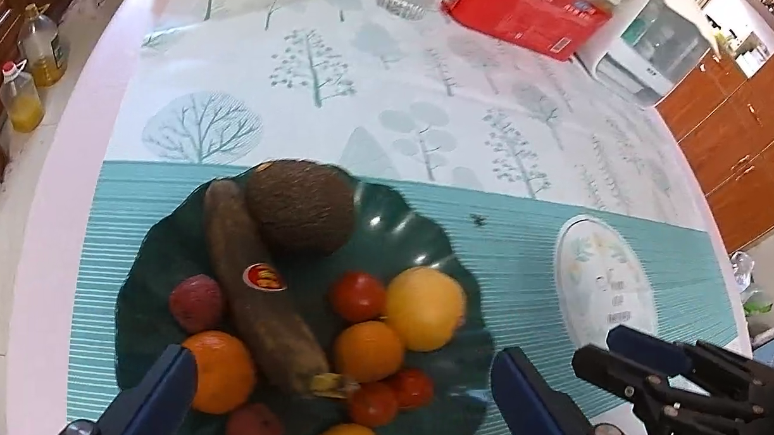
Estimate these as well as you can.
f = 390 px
**I need the avocado at the dark green leaf-shaped plate seen at (423,221). Do I move it left or right in the picture?
a) left
b) right**
b)

**With the dark green leaf-shaped plate seen at (423,221) as the fixed target, is the brown overripe banana moved down or up in the image?
a) down
b) up**
b)

**If the brown overripe banana seen at (259,297) marks the destination, how far should the avocado seen at (300,206) travel left/right, up/down and forward/back as the camera sees it?
a) right: 0.8 inches, down: 2.0 inches, back: 0.6 inches
b) right: 0.8 inches, up: 2.0 inches, back: 0.6 inches
c) left: 0.8 inches, up: 2.0 inches, back: 0.6 inches
d) left: 0.8 inches, down: 2.0 inches, back: 0.6 inches**
d)

**Is the avocado too big across to fit between gripper fingers set to 1 inch?
a) No
b) Yes**
b)

